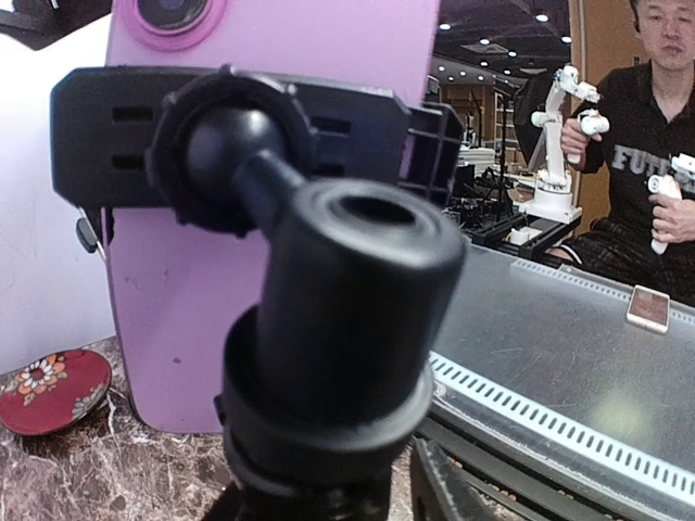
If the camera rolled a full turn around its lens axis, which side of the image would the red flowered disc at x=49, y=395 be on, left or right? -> Left.
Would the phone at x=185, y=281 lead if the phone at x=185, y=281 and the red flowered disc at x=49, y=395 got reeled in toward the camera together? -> Yes.
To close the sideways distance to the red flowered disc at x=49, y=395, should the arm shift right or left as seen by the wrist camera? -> Left.
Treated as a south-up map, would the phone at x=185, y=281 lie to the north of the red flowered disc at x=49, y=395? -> No.
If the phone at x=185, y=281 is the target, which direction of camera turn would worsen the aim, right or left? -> Right.
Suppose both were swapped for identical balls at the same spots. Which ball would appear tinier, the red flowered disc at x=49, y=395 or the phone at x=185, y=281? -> The red flowered disc.
